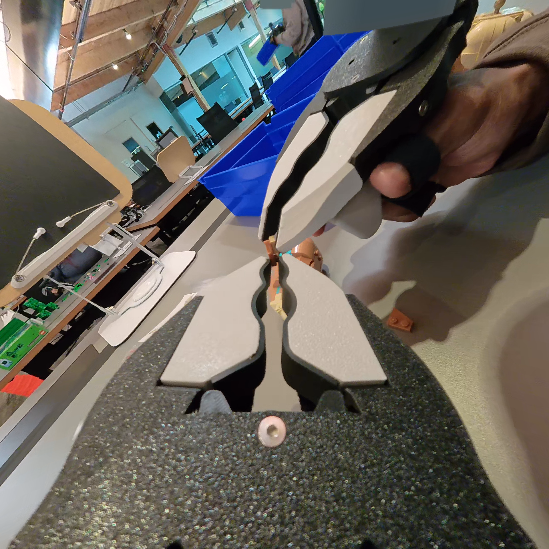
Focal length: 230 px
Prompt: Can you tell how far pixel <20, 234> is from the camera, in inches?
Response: That's 15.2 inches.

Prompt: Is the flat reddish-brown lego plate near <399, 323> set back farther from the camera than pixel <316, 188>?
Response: yes

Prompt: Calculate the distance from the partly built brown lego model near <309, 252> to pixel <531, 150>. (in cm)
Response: My estimate is 16.3 centimetres.

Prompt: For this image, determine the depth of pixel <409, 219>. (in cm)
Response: About 17.8 centimetres.

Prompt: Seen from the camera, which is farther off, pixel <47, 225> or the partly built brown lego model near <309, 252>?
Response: I'd go with pixel <47, 225>.

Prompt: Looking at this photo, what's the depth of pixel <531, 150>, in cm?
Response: Looks like 15.2 centimetres.

